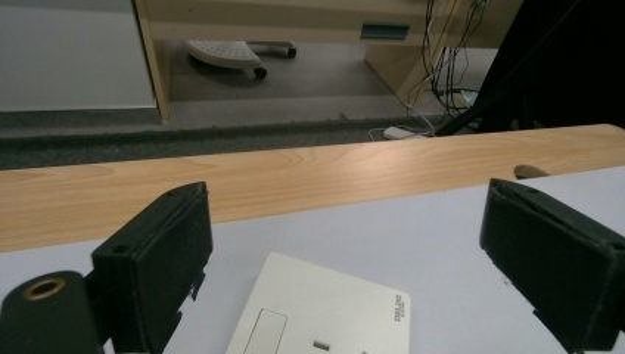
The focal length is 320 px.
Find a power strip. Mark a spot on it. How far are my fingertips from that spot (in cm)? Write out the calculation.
Where the fingertips would meet: at (340, 198), depth ≈ 11.4 cm
Power strip: at (325, 316), depth ≈ 16.3 cm
Ahead = object depth - fingertip depth = 16.3 - 11.4 = 4.9 cm
Right of the fingertips ≈ -0.3 cm
Down from the fingertips ≈ 6.4 cm
Total distance = √(ahead² + right² + down²) = √(4.9² + (-0.3)² + 6.4²) = 8.1 cm
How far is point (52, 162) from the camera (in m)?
1.085
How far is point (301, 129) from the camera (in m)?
1.414
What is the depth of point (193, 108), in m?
1.419
